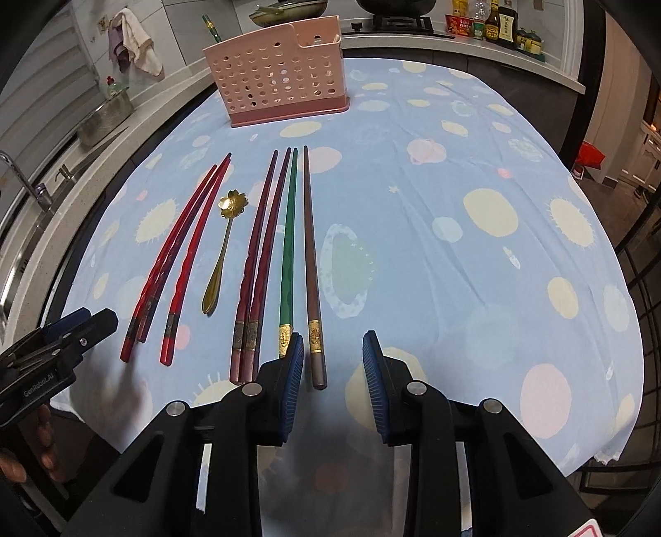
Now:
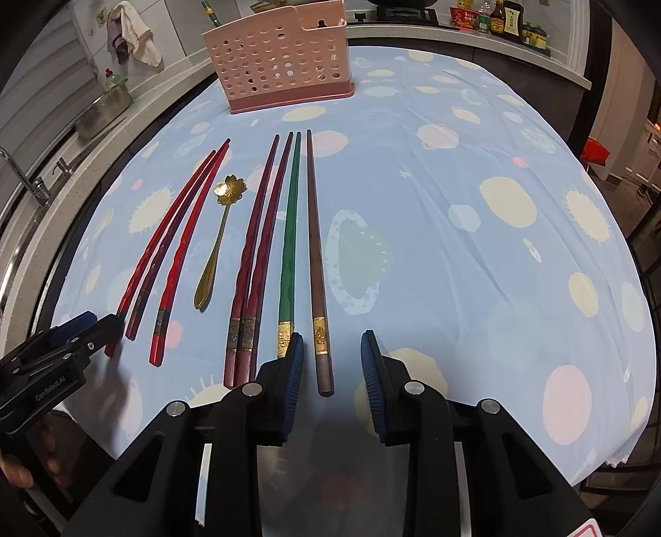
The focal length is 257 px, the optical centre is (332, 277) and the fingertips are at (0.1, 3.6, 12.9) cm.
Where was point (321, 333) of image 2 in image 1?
[315, 334]
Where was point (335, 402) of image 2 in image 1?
[329, 398]
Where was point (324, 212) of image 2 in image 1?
[318, 226]
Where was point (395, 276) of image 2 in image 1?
[382, 284]
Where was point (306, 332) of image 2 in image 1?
[304, 333]
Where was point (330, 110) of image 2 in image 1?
[325, 126]
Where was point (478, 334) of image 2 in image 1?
[456, 336]
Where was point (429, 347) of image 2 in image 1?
[411, 347]
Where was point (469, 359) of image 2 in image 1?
[447, 359]
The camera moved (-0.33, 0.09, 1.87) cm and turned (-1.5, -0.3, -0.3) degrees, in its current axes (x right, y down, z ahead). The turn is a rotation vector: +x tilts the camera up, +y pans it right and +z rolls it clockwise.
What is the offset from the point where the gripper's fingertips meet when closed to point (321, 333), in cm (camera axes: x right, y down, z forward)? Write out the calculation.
Match in image 1: (315, 334)
Lens distortion: small
With the camera's turn undone = (315, 334) rotated by (1.5, 0.3, 0.3) degrees = (316, 327)
Shift in y = 327 − 333 = -6 px, too small to triangulate
Depth by eye ≈ 12.9 cm
Right of the camera = (x − centre x) × depth ÷ focal length = (321 − 332) × 12.9 ÷ 257 = -0.6 cm
Down from the camera = (y − centre y) × depth ÷ focal length = (333 − 277) × 12.9 ÷ 257 = 2.8 cm
Offset = (right, down, depth) − fingertips = (-0.6, 2.8, 12.9) − (0.1, 3.6, 12.9) = (-0.7, -0.8, 0.0) cm
Would closing now pinch that exact spot? yes
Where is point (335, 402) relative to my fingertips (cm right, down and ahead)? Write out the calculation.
Match in image 1: (329, 398)
Lens distortion: too large to triangulate
Depth by eye ≈ 11.1 cm
Right of the camera ≈ 0.2 cm
Down from the camera ≈ 5.9 cm
Offset = (right, down, depth) − fingertips = (0.2, 5.9, 11.1) − (0.1, 3.6, 12.9) = (0.1, 2.3, -1.8) cm
Would closing now pinch that exact spot? maybe
